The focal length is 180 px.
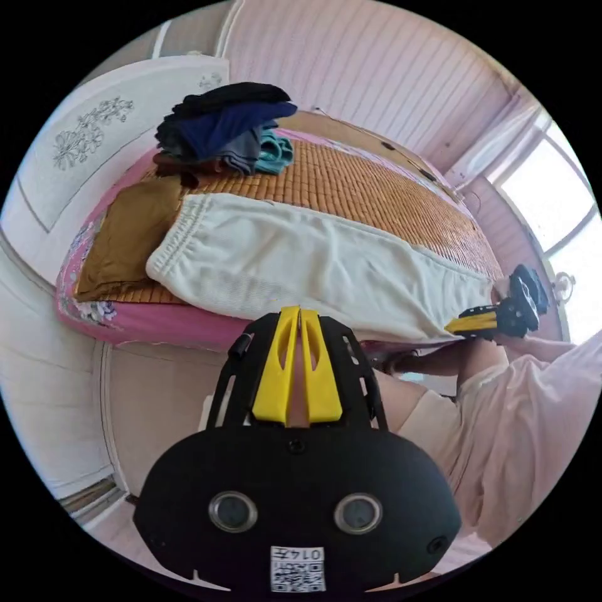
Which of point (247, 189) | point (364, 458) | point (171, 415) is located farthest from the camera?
point (171, 415)

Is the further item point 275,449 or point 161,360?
point 161,360

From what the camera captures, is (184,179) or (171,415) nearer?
(184,179)

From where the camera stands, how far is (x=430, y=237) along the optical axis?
0.589 meters

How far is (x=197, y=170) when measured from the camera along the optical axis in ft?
1.158

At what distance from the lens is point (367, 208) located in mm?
533

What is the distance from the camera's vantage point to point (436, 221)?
679 mm

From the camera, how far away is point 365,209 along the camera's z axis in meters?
0.526

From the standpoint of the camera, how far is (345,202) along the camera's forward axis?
508 mm

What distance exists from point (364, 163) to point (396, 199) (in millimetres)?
311

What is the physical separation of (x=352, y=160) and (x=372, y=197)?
34.6 centimetres

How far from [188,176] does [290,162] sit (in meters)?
0.360

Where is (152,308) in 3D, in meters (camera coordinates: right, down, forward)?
(-0.298, 0.002, 0.273)

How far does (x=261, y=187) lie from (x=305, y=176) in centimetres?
18.1

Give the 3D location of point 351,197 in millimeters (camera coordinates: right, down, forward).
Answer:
(169, -389, 537)

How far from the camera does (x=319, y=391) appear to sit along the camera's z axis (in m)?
0.068

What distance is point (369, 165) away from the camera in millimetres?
723

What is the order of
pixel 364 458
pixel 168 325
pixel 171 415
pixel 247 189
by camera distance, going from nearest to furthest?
1. pixel 364 458
2. pixel 168 325
3. pixel 247 189
4. pixel 171 415

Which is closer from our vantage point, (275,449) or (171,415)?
(275,449)

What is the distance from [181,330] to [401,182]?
117.5 cm

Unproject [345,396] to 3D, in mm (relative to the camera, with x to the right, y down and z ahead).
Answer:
(17, 37, 67)

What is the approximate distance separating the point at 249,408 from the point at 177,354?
3.011 feet

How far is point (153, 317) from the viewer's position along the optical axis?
0.914ft
